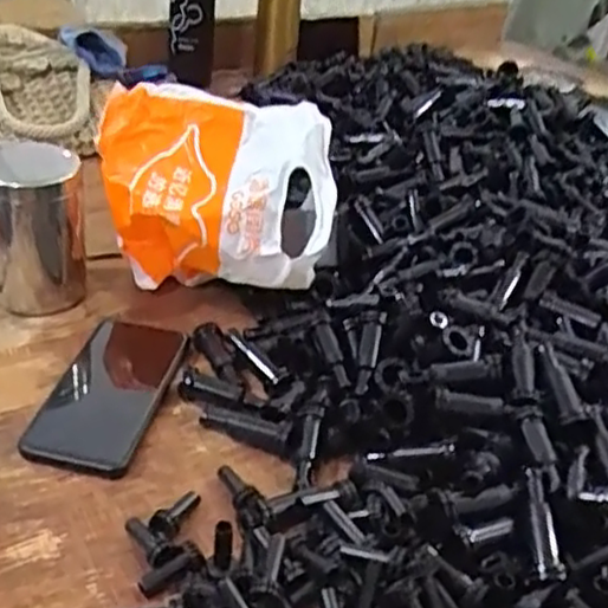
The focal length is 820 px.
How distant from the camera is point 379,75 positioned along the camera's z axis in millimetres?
1053

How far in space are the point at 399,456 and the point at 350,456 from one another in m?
0.031

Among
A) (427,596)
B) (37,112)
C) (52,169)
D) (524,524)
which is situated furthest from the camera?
(37,112)

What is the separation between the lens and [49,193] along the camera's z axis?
60.2cm

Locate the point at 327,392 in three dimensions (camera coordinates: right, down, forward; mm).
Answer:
(16, 62, 583)

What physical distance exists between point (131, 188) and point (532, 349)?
1.045 ft

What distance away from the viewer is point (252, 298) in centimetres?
67.6

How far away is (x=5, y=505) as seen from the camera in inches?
18.95

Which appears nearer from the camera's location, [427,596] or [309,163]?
[427,596]

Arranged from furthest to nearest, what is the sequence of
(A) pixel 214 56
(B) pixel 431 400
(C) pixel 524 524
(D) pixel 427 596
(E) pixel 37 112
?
(A) pixel 214 56
(E) pixel 37 112
(B) pixel 431 400
(C) pixel 524 524
(D) pixel 427 596

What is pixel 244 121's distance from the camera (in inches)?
25.85

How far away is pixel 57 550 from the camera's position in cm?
46.0

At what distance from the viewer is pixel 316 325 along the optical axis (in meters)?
0.620

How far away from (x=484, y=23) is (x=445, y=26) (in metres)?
0.089

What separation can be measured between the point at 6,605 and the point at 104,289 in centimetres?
31.3

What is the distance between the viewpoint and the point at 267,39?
3.986 feet

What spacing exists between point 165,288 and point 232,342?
11.4 cm

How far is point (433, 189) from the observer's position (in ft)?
2.564

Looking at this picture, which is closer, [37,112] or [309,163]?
[309,163]

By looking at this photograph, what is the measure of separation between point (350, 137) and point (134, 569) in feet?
2.010

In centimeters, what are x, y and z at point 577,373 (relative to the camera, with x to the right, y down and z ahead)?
(18.4, 4.7, 57.4)

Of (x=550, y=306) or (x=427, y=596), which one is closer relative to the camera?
(x=427, y=596)

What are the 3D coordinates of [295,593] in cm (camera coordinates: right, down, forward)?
(-0.5, 15.8, 45.0)
